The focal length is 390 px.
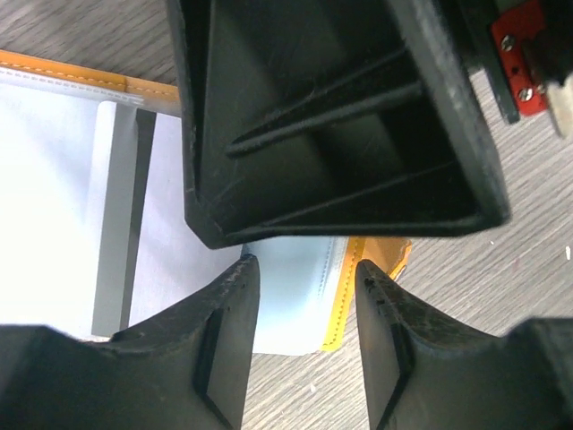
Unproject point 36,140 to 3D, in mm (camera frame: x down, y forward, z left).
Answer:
(-24, 127, 79)

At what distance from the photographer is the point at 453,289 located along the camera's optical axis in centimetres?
19.3

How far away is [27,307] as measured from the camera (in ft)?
0.460

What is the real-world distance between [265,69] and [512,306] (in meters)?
0.201

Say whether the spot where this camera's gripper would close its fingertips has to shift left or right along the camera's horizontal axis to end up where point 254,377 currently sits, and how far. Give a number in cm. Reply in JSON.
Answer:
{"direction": "left", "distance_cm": 2.2}

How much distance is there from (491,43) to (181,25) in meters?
0.053

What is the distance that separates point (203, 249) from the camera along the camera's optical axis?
14.8cm

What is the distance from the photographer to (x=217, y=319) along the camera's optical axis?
0.283ft

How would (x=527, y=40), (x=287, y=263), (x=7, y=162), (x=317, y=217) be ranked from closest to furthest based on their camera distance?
(x=527, y=40)
(x=317, y=217)
(x=7, y=162)
(x=287, y=263)

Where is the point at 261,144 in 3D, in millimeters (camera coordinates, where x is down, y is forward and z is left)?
(-14, 81, 5)

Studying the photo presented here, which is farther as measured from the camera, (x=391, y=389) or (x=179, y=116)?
(x=179, y=116)

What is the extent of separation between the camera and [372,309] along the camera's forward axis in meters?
0.101

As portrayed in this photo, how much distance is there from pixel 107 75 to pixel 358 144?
101 mm

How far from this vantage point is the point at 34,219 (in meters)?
0.133

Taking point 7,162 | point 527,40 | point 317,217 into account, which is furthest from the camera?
point 7,162

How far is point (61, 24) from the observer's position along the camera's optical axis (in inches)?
5.10

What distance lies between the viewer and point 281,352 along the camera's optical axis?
170 mm

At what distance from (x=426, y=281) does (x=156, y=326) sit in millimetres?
145

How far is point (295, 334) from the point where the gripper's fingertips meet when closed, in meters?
0.039

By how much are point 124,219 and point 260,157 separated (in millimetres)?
76

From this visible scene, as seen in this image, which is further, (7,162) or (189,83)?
(7,162)

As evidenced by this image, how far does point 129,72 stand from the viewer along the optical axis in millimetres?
137

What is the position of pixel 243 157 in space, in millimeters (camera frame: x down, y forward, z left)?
(-13, 86, 9)

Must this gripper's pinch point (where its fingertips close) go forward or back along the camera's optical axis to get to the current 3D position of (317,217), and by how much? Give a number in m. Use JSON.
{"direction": "back", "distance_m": 0.063}

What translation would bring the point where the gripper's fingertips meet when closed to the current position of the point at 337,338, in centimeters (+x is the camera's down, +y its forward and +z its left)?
(3.8, 2.9, -1.7)

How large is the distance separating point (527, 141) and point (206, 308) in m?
0.172
